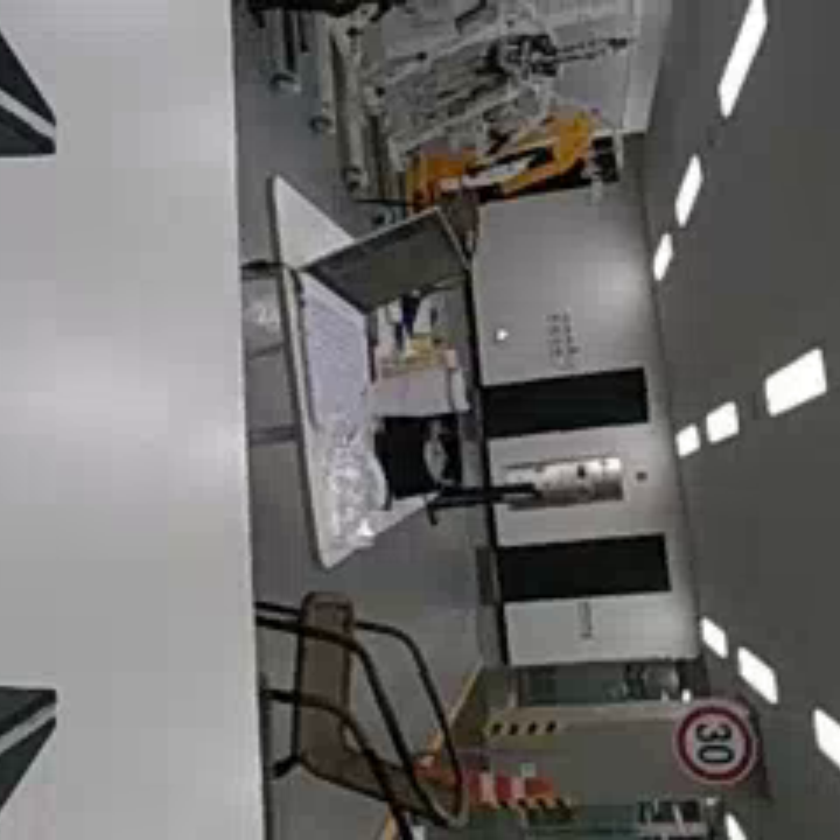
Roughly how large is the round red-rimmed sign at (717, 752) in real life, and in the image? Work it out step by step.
Actual span ≈ 45.8 cm
Endpoints: (717, 701), (717, 782)
Span in the image = 782 - 701 = 81 px
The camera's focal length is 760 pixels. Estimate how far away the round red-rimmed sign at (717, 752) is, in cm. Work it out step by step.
Distance = focal length · actual span / span in the image = 760 · 45.8 / 81 = 429.7 cm
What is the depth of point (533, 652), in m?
9.979
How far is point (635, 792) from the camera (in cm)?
721.3
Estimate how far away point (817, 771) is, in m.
5.452
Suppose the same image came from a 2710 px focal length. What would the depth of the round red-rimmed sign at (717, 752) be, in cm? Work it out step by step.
Distance = focal length · actual span / span in the image = 2710 · 45.8 / 81 = 1532.3 cm
